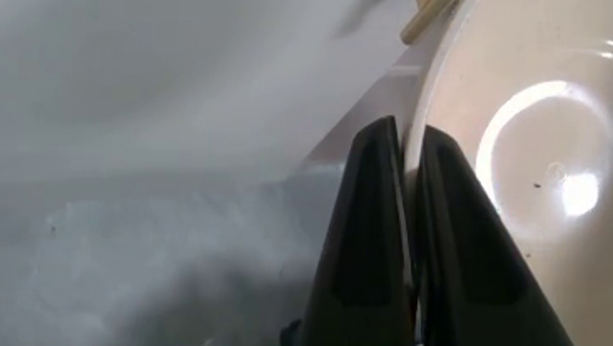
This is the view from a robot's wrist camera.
Input: The surface at x=316, y=171 and the surface at x=164, y=326: which of them is farther from the lens?
Output: the surface at x=316, y=171
Input: How far does the surface at x=64, y=216 sit from the surface at x=49, y=236? In millimeters, please. No need to be exact.
Output: 31 mm
Input: How far from the camera would you say the surface at x=169, y=199 is? In millimeters, please. No need to be exact.
Output: 818 mm
Input: Give me the difference in range between the surface at x=293, y=218 and the surface at x=49, y=236, the first being farther. In millimeters, please. No need to be exact.
Output: 122 mm
Input: How far off is the surface at x=84, y=326 from whoever took this picture? In millimeters, please. No need to be exact.
Output: 738 mm
Input: How far do you reckon the surface at x=84, y=326 is from the surface at x=293, y=218? In millimeters, please. No need to be exact.
Output: 326 mm
